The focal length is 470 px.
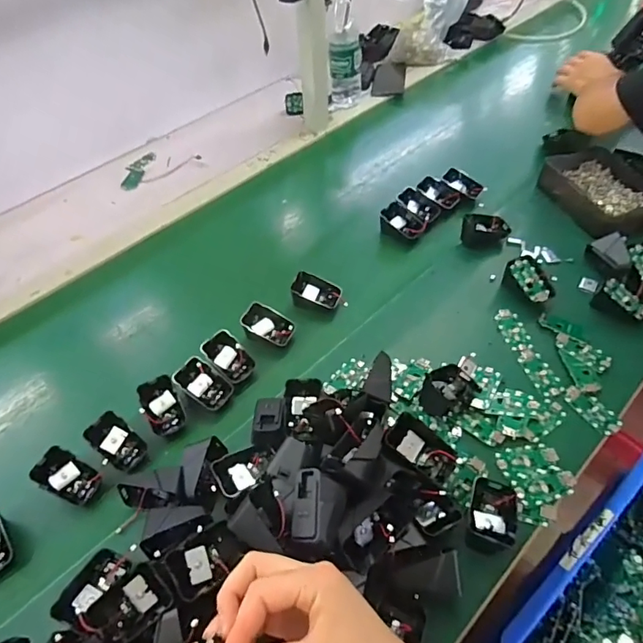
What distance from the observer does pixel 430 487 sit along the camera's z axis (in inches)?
17.99

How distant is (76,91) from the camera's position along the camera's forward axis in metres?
0.922

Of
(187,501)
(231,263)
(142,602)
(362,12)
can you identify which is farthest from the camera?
(362,12)

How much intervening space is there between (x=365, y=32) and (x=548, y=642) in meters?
1.377

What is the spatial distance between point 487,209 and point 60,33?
2.788 feet

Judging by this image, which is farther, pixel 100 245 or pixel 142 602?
pixel 100 245

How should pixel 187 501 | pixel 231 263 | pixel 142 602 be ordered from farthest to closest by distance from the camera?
pixel 231 263, pixel 187 501, pixel 142 602

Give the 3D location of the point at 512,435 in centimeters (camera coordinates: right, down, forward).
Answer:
(21.4, 12.8, 54.3)

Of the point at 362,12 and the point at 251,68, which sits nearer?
the point at 251,68

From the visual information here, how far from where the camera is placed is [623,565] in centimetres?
65.5

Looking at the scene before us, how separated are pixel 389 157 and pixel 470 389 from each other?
0.536 m

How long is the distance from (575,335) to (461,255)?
195mm

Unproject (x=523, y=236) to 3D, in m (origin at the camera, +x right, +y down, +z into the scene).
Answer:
(0.317, -0.134, 0.763)

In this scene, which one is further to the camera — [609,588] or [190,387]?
[609,588]

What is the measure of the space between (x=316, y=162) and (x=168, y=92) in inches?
14.95

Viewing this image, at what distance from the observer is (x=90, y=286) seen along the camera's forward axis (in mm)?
704

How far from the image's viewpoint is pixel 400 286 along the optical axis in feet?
2.285

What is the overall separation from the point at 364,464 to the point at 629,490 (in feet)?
1.322

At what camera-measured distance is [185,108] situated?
103.8 cm

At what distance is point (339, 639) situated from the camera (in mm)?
270

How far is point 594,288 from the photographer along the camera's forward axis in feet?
2.225

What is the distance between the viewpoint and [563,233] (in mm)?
752

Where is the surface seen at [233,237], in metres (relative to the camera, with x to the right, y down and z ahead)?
(-0.146, -0.137, 0.762)
